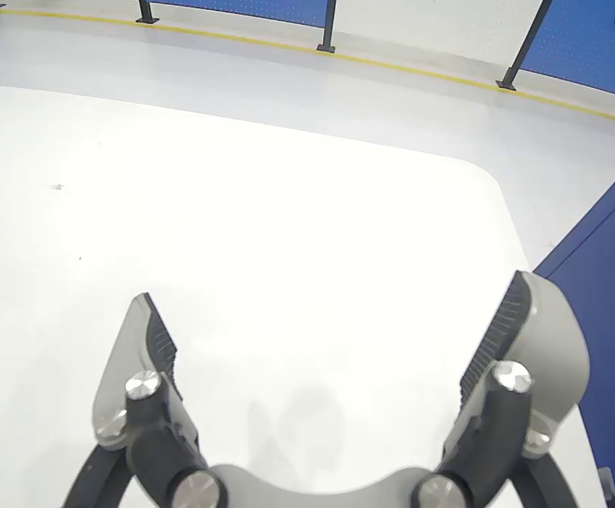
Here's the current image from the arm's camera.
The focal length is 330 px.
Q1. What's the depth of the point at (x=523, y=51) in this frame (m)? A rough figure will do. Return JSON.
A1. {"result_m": 2.44}

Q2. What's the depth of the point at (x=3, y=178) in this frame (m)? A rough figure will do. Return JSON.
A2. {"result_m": 0.33}

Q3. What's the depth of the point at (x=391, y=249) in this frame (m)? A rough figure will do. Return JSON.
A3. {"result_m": 0.31}

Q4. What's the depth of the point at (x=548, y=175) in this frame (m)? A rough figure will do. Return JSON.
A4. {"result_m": 1.91}

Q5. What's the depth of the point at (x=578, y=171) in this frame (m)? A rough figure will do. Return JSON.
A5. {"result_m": 1.98}

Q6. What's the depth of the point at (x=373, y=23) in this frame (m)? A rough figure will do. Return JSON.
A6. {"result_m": 2.55}

